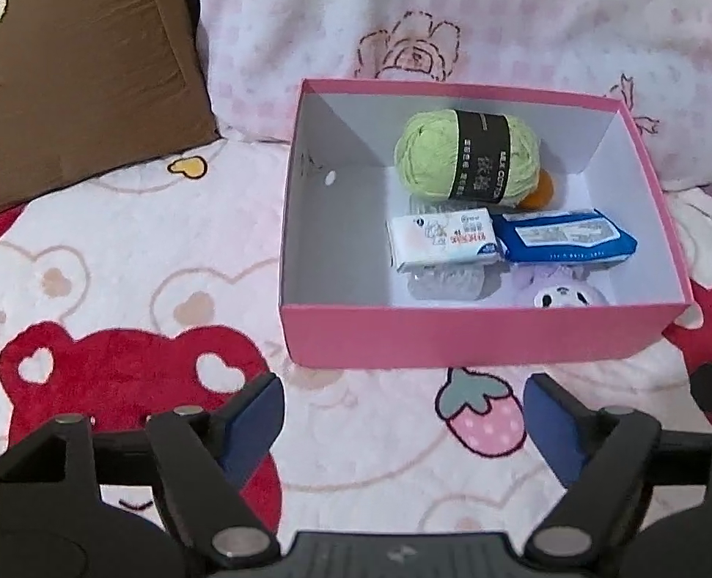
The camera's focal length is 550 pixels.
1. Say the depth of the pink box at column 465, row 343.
Approx. 0.371 metres.
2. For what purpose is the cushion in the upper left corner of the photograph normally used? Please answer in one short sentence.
It is normally used to support the head or body while resting.
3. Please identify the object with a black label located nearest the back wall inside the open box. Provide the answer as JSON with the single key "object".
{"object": "ball of yarn"}
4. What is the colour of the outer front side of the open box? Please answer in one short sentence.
The outer front side of the box is pink.
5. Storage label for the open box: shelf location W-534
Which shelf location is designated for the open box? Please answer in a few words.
Shelf location W-534
